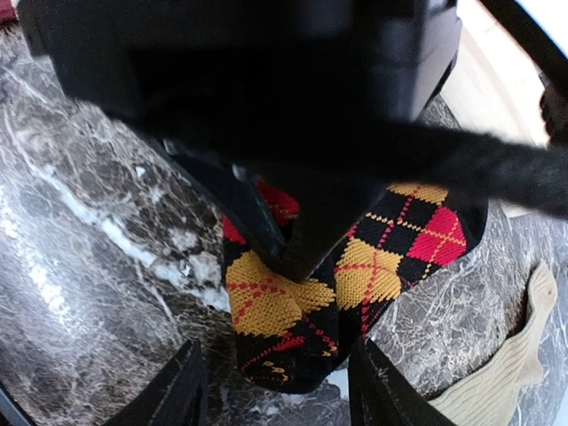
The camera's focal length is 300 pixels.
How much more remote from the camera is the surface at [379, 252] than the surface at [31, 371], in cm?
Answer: 5.9 cm
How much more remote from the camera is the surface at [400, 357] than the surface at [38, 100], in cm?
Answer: 4.4 cm
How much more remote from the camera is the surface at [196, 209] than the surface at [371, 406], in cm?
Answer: 4.4 cm
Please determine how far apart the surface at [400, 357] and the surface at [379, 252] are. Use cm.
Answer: 6.1 cm
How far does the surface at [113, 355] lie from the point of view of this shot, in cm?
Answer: 9.1 cm
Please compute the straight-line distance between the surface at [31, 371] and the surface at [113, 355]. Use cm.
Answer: 3.5 cm
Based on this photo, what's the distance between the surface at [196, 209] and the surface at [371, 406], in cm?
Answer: 9.2 cm
